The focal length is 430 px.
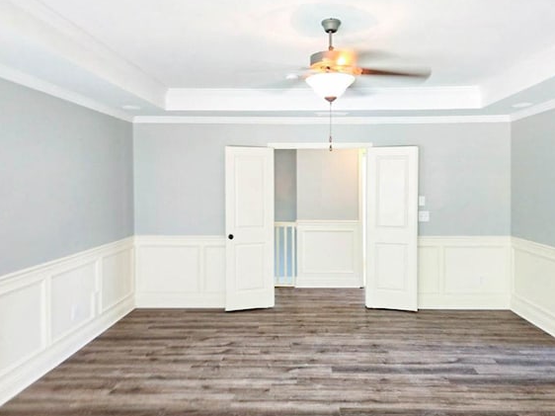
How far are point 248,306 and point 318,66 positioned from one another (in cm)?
345

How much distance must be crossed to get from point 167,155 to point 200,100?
0.99 m

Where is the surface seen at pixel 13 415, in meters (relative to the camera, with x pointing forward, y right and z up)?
(2.91, -1.80, -1.41)

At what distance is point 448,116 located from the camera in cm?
520

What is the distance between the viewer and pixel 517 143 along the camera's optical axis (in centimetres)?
507

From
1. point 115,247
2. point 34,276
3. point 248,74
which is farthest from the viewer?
point 115,247

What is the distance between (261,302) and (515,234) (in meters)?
3.26

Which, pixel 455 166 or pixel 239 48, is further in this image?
pixel 455 166

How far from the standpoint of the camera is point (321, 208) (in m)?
6.66

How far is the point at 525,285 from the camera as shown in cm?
496

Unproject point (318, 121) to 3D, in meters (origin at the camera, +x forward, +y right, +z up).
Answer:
(5.38, 0.52, 1.10)

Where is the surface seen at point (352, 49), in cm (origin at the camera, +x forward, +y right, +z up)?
(330, 58, 122)

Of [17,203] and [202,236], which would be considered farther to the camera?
[202,236]

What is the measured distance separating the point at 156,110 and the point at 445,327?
13.2 ft

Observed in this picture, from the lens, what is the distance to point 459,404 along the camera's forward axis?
301cm

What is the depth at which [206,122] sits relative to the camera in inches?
212

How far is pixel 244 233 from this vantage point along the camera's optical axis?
210 inches

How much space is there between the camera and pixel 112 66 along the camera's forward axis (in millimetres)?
3499

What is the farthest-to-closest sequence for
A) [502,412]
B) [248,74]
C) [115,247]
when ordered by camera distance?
[115,247], [248,74], [502,412]

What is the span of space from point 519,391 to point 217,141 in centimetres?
409

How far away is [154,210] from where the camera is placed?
5.48 metres

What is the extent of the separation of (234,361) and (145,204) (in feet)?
8.38
